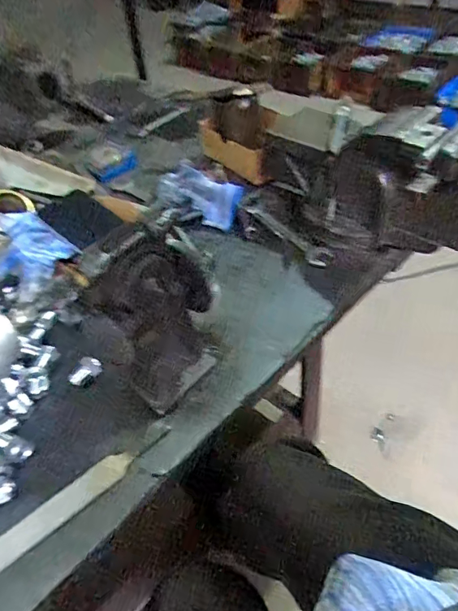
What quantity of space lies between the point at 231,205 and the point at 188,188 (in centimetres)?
6.7

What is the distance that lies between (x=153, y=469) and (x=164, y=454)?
17mm

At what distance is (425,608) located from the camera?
0.750 ft

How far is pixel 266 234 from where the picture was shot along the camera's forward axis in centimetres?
67.1

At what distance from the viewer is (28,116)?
98.8 centimetres

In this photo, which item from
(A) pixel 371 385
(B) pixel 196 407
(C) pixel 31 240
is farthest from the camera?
(A) pixel 371 385

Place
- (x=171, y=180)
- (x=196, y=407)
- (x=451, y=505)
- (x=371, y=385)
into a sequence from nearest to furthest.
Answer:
(x=196, y=407) → (x=171, y=180) → (x=451, y=505) → (x=371, y=385)

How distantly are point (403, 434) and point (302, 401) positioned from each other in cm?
24.8

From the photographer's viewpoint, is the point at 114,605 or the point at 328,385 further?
the point at 328,385

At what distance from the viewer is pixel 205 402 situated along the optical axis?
18.78 inches

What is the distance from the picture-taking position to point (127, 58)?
1.659 m

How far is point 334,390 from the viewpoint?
1108 mm

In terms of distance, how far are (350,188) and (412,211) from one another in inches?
3.16

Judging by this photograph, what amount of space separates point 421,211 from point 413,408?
0.669m

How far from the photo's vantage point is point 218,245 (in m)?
0.649

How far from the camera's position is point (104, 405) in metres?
0.474

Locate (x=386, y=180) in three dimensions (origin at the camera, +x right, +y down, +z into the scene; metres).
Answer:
(0.187, -0.147, 0.570)

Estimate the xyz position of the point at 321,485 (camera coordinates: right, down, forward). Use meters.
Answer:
(0.089, 0.173, 0.463)

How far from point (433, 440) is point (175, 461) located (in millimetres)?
847

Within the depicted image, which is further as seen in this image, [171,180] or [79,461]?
[171,180]

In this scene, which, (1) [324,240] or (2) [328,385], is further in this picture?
(2) [328,385]

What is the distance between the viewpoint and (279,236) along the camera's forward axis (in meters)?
0.666

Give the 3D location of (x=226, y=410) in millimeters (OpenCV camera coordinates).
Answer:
(-2, 103, 472)
